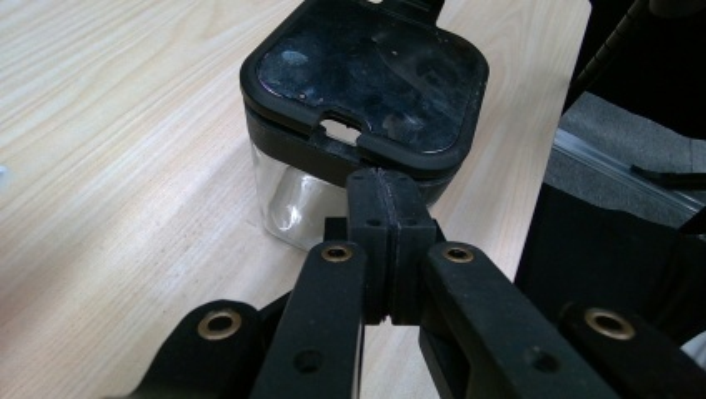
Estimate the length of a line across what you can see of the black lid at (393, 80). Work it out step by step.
Real span ≈ 7.4 cm
Edge pixels: (260, 46), (481, 103)
Span in the image = √((481 - 260)² + (103 - 46)²) = 228 px
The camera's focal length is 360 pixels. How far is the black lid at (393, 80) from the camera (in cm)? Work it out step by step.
Depth = focal length · real span / span in the image = 360 · 7.4 / 228 = 11.7 cm
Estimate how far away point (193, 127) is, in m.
0.208
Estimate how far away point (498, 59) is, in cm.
28.9
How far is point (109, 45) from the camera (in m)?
0.231
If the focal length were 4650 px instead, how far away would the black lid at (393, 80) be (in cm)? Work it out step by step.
Depth = focal length · real span / span in the image = 4650 · 7.4 / 228 = 150.9 cm
